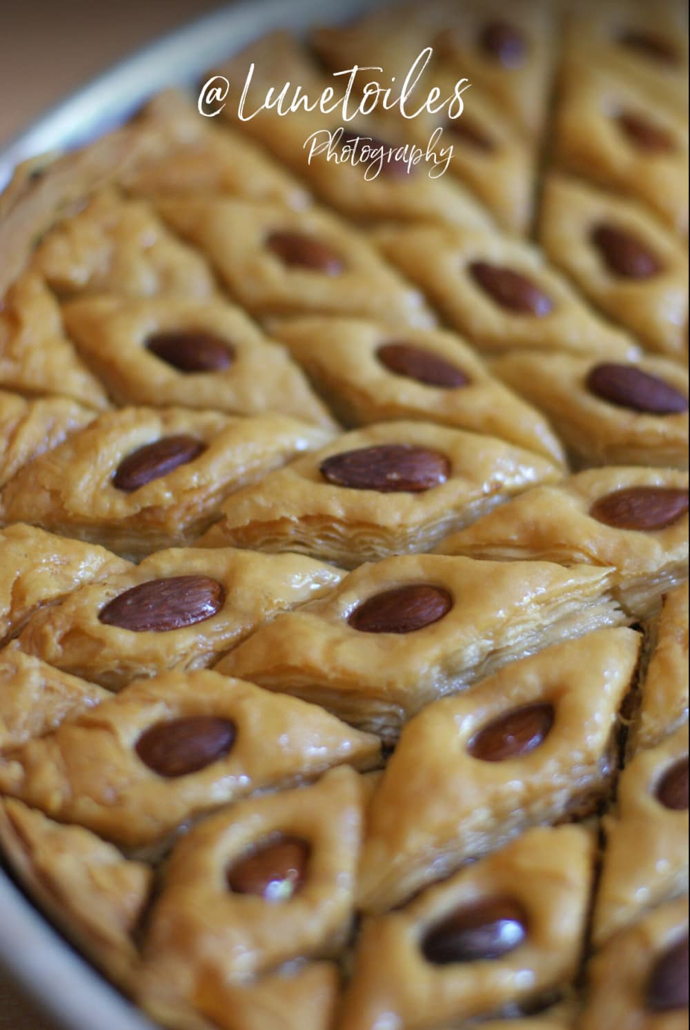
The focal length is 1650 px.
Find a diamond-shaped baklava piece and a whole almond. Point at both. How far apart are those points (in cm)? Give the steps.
Diamond-shaped baklava piece: at (418, 632), depth ≈ 27.3 cm
Whole almond: at (387, 469), depth ≈ 29.7 cm
Offset in the image plane ≈ 2.8 cm
Depth offset = 29.7 − 27.3 = 2.4 cm
Distance = √(offset in the image plane² + depth offset²) = √(2.8² + 2.4²) = 3.7 cm
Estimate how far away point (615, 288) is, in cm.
33.9
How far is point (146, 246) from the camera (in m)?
0.348
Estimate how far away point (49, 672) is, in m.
0.275
